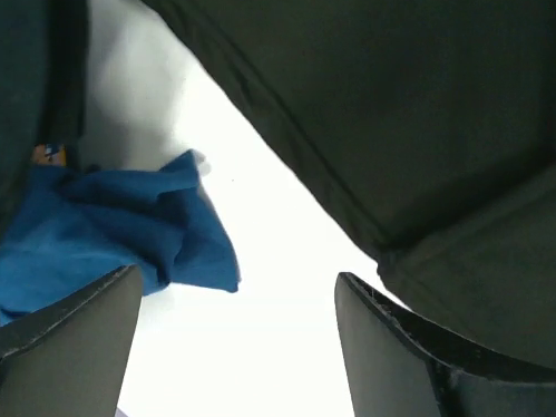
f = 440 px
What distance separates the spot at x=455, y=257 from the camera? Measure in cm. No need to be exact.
Close to 22 cm.
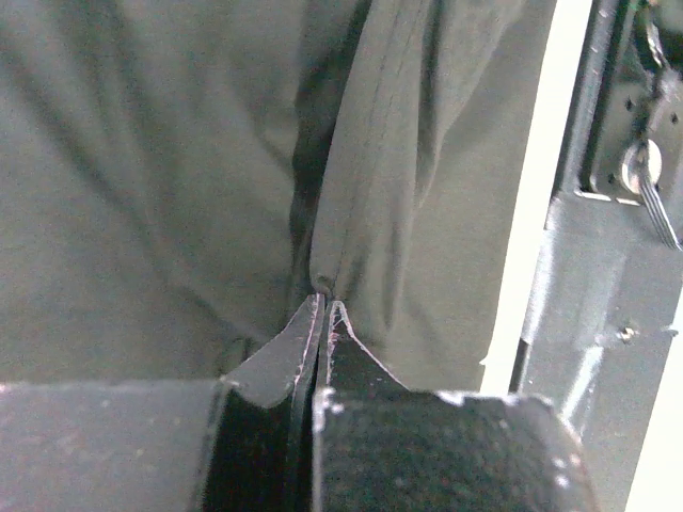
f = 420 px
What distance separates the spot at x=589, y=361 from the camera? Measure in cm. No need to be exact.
Close to 27 cm.
